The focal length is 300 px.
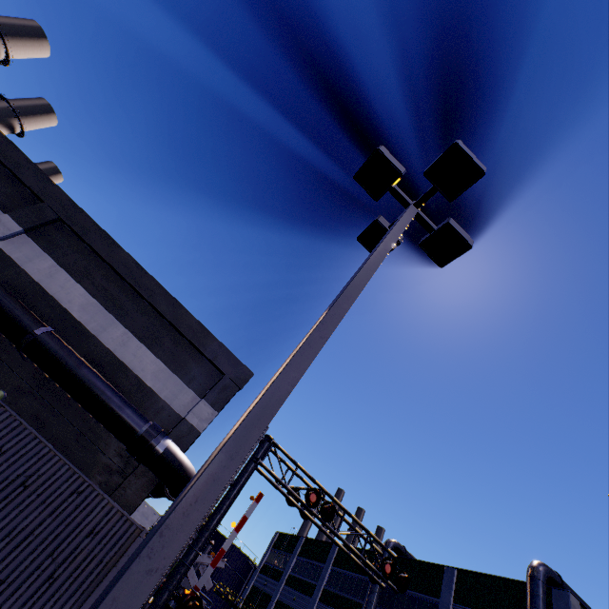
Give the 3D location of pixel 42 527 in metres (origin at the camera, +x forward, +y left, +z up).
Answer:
(6.01, 5.17, -4.40)

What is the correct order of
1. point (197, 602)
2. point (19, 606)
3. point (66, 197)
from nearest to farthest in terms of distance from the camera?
point (19, 606), point (197, 602), point (66, 197)

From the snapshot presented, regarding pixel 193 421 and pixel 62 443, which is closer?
pixel 62 443

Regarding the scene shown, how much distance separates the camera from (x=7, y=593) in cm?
546

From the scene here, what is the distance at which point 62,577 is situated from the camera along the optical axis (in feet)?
19.2

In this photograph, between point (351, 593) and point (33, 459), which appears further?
point (351, 593)

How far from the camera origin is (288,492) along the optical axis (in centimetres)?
1175

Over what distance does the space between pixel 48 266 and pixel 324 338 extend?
47.4 feet

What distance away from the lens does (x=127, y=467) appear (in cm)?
1084

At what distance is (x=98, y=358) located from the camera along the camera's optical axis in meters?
11.9

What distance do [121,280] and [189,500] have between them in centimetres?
1432

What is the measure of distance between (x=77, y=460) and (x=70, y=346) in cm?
408

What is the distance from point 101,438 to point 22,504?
17.0ft

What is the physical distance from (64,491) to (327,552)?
40.6 m

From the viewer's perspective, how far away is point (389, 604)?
26516 millimetres

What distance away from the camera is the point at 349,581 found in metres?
31.4

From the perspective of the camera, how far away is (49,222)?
1316 cm

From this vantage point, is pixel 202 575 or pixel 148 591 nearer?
pixel 148 591

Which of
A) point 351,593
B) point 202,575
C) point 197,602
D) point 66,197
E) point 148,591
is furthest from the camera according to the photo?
point 351,593

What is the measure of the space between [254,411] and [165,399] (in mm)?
11870

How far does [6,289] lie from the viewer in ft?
34.1

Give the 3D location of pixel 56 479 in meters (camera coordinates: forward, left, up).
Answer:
(6.42, 5.23, -3.68)

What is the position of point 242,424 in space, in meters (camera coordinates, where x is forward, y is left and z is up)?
(2.21, 0.45, -0.87)
